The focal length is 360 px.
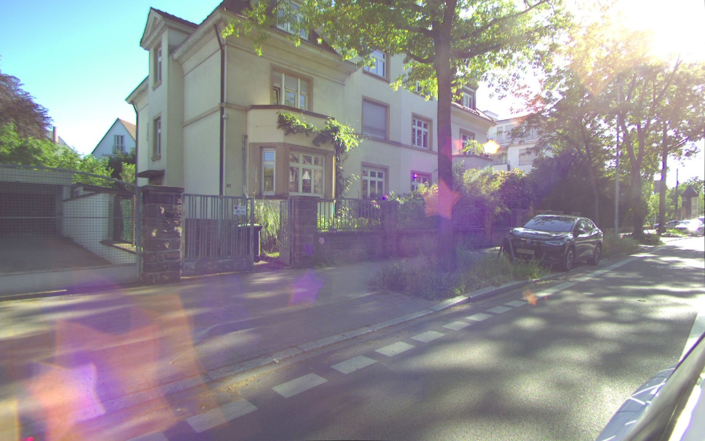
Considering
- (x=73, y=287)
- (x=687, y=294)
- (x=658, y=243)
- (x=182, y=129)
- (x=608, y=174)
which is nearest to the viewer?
(x=73, y=287)

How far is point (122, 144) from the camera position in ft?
174

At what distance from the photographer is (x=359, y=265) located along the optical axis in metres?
9.70

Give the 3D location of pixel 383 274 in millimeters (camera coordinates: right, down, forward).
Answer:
(765, 1191, 7779)

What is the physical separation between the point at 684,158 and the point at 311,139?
36640 millimetres

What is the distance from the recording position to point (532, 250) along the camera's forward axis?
10907 mm

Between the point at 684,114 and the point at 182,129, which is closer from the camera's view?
the point at 182,129

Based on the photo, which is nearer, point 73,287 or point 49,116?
point 73,287

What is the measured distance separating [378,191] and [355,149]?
2.52 metres

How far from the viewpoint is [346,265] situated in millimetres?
9613

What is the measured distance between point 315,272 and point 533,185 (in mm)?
24888

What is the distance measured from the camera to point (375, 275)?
826 centimetres

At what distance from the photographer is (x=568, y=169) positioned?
27021 mm

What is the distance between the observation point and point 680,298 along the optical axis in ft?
22.6

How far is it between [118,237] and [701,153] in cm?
4295

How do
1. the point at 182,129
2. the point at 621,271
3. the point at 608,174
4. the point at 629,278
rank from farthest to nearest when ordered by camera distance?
the point at 608,174, the point at 182,129, the point at 621,271, the point at 629,278

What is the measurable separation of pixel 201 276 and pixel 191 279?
0.48 m

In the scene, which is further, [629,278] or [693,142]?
[693,142]

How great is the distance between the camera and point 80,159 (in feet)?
82.2

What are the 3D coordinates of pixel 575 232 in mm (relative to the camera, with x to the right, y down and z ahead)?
(6812, 475, 10905)

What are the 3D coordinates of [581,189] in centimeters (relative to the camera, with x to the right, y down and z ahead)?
(1657, -180, 2590)

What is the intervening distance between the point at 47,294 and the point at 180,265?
6.73 feet

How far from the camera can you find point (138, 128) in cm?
2185
